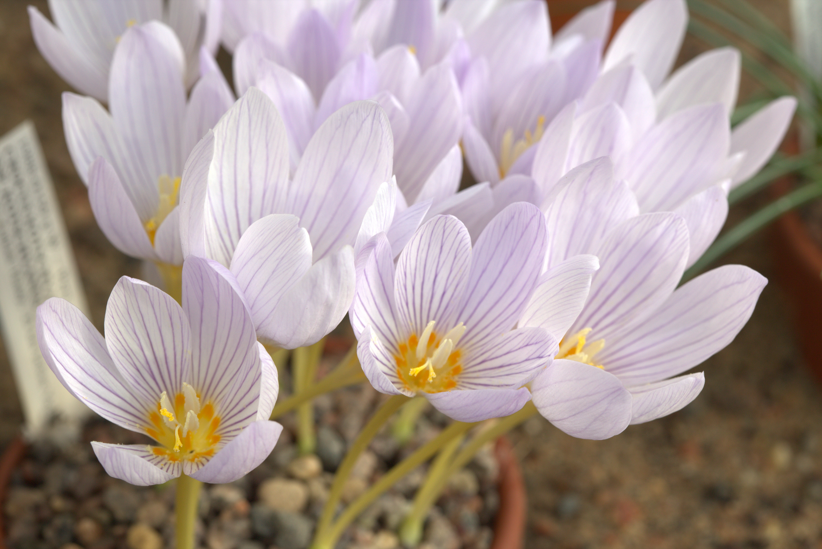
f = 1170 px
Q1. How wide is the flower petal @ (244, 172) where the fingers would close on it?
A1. 1.3 centimeters.

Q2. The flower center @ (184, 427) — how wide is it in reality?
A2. 1.3 centimeters.

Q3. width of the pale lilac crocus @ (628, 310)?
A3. 4.5 centimeters.

